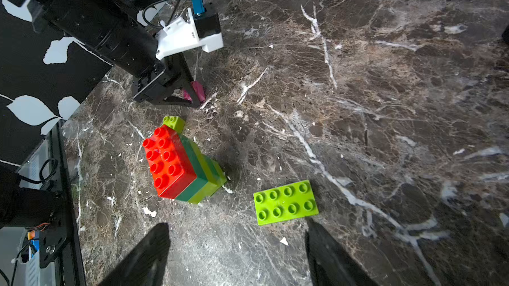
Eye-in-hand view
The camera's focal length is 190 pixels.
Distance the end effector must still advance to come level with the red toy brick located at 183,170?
70 mm
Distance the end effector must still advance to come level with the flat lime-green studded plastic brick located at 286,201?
82 mm
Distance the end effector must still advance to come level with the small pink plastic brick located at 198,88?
258 mm
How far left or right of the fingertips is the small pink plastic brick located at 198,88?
Left: 67 mm
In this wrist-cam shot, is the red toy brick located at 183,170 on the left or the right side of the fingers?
Left
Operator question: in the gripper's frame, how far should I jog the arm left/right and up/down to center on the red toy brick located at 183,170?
Left: 47 mm; down: 24 mm
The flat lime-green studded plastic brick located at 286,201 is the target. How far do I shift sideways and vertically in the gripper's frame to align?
Right: 52 mm; down: 72 mm
